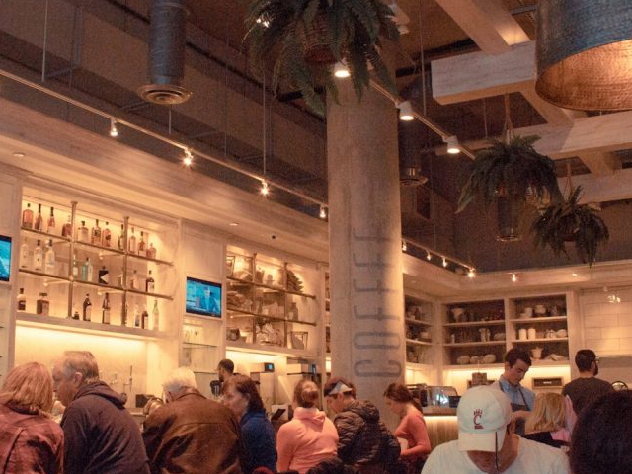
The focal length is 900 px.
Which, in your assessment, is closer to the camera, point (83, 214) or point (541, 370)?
point (83, 214)

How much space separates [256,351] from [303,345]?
1.12 m

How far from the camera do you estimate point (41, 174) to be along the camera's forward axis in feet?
25.5

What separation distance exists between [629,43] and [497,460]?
1.31 m

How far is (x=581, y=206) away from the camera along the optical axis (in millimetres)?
8473

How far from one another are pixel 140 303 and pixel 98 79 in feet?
7.65

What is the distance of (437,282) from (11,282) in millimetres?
7821

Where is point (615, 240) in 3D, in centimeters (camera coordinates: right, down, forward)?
(478, 5, 1475)

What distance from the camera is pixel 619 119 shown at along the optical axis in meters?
7.58

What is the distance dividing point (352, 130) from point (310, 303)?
3.71 metres

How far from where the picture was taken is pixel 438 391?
1059cm

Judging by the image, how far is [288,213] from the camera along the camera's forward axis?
33.8ft

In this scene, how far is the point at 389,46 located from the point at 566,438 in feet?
18.2

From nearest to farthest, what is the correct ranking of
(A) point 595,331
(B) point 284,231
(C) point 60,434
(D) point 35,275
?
(C) point 60,434, (D) point 35,275, (B) point 284,231, (A) point 595,331

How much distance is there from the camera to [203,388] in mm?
9815

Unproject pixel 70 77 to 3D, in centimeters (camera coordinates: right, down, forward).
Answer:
(-240, -156, 864)

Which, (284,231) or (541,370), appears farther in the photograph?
(541,370)

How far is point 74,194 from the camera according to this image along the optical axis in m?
8.18

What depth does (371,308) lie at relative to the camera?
27.6 ft

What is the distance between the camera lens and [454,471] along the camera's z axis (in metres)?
3.00

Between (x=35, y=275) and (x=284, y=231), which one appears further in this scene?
(x=284, y=231)

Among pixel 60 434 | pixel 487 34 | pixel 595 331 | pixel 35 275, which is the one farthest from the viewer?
pixel 595 331

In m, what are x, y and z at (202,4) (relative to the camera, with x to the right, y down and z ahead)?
(-1.27, -2.61, 10.00)
